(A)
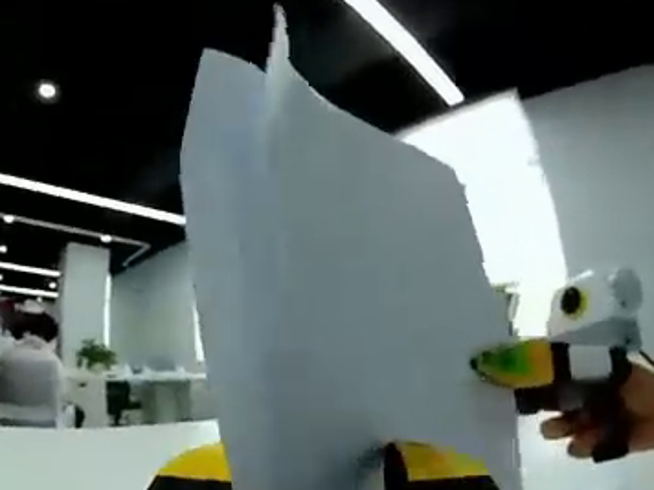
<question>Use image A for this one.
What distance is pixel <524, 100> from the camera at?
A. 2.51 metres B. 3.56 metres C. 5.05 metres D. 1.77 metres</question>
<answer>A</answer>
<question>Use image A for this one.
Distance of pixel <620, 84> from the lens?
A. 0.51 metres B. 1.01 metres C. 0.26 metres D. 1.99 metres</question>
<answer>D</answer>
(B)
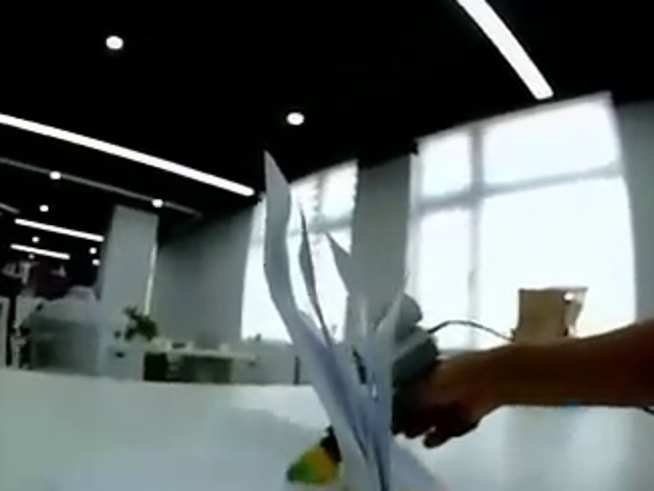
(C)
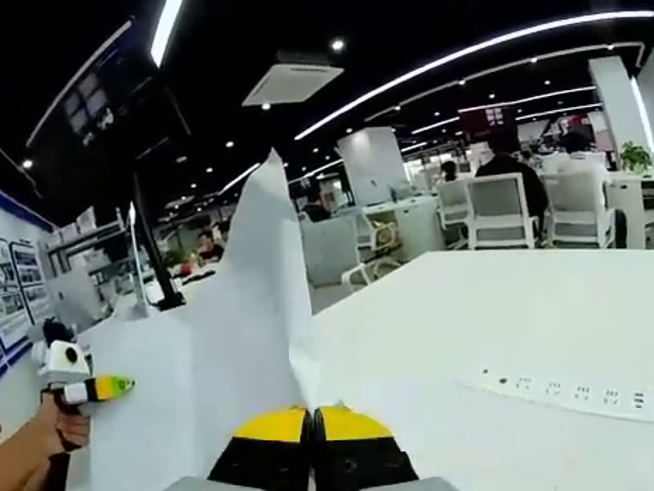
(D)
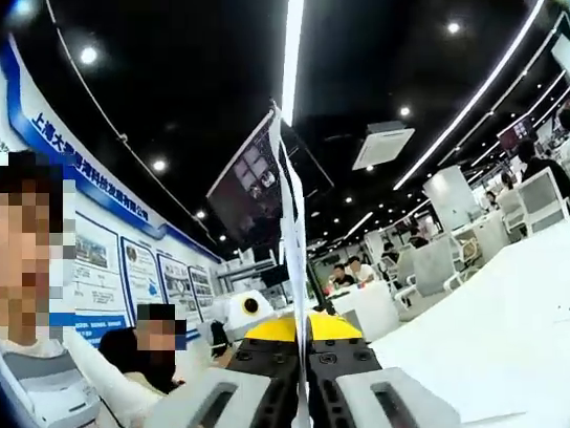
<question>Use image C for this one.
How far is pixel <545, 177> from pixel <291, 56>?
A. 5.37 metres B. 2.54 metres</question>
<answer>B</answer>
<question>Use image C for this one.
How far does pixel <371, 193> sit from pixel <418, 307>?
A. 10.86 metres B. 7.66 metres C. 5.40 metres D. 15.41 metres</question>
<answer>C</answer>
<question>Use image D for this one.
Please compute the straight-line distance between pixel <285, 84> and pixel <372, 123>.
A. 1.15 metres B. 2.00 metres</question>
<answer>B</answer>
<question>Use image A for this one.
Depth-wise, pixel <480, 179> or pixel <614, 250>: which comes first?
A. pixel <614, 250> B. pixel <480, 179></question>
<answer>A</answer>
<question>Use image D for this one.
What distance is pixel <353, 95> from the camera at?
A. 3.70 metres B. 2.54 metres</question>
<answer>B</answer>
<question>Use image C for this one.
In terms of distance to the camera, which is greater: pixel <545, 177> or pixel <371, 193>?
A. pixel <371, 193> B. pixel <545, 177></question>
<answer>A</answer>
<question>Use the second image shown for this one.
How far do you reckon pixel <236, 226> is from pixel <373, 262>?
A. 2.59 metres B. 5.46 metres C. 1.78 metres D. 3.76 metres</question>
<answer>A</answer>
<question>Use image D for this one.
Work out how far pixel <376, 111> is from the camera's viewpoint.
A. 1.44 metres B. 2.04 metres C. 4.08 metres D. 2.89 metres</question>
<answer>D</answer>
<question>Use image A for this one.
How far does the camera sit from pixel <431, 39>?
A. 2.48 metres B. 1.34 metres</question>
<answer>A</answer>
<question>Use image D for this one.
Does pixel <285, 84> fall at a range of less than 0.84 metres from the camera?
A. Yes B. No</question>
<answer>B</answer>
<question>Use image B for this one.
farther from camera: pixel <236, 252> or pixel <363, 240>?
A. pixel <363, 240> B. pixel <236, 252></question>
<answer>B</answer>
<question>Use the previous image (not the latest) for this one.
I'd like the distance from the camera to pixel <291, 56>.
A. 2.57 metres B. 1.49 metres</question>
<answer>A</answer>
